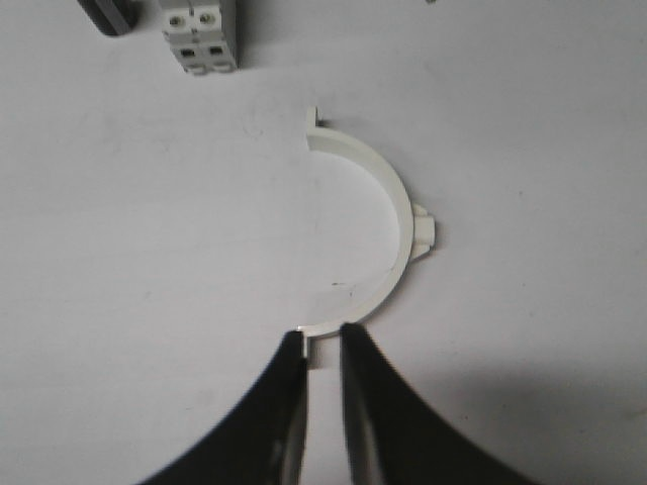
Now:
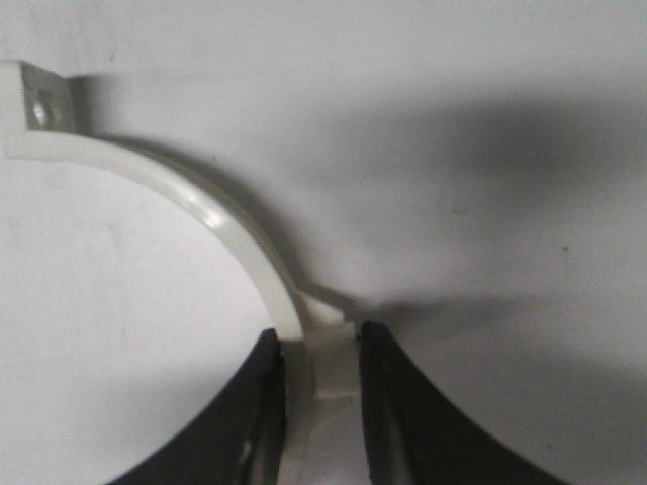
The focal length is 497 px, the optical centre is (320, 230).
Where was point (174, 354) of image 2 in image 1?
[339, 235]
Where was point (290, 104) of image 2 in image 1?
[397, 131]
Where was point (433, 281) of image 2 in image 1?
[463, 206]
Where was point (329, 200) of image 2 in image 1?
[414, 169]
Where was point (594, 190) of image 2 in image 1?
[537, 168]
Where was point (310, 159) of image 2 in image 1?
[406, 152]
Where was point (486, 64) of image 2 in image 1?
[483, 117]
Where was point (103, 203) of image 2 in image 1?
[313, 168]
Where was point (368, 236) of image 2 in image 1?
[432, 185]
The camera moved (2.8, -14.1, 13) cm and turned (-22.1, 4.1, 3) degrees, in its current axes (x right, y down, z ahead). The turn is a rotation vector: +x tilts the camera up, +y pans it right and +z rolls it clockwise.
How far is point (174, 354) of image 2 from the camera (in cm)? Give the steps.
In image 1: (339, 235)
Lens distortion: small
Corrected for the turn = (339, 235) rotated by (22.1, -4.1, -3) degrees = (298, 34)
Parallax in y = 34 - 354 = -320 px
Pixels from centre = 34 - 230 = -196 px
Depth = (focal length · move down - pixels from centre · move ahead) / parallax = (497 · (-14.1) - (-196) · 13) / (-320) = (-7007.7 - (-2548)) / (-320) = -4459.7 / (-320) = 13.9 cm
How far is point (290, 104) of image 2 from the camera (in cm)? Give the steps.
In image 1: (397, 131)
Lens distortion: small
Corrected for the turn = (397, 131) rotated by (22.1, -4.1, -3) degrees = (359, -99)
Parallax in y = -99 - 104 = -203 px
Pixels from centre = -99 - 230 = -329 px
Depth = (focal length · move down - pixels from centre · move ahead) / parallax = (497 · (-14.1) - (-329) · 13) / (-203) = (-7007.7 - (-4277)) / (-203) = -2730.7 / (-203) = 13.5 cm
